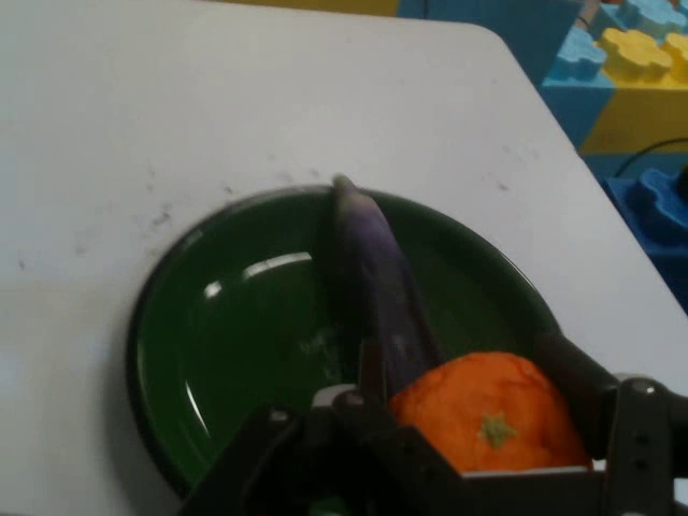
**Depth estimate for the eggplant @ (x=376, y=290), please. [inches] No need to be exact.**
13 inches

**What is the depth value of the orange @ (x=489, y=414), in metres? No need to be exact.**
0.15 metres

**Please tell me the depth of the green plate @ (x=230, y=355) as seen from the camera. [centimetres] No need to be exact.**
34 centimetres

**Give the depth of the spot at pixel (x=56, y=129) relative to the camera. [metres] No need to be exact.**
0.42 metres

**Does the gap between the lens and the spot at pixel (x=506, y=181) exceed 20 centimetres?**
Yes

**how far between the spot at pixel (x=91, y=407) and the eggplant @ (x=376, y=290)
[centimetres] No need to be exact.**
15 centimetres

